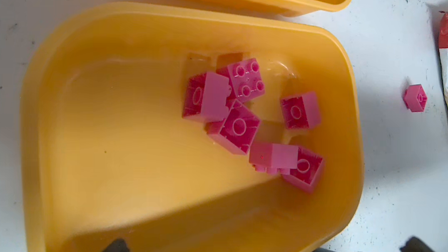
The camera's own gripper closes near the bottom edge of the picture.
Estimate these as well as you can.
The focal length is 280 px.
if the hand moves 0.081 metres straight ahead, does it still fall short of the pink lego seen at 301,108
Return a boolean.
=> True
What's the fingertip-to-target distance if the target is the pink brick seen at 204,103 (metres)? Reply in plain English.
=> roughly 0.120 metres
sideways offset the pink lego seen at 301,108 vs gripper
Answer in metres. Reply in plain English.
=> 0.036 metres right to line up with the pink lego seen at 301,108.
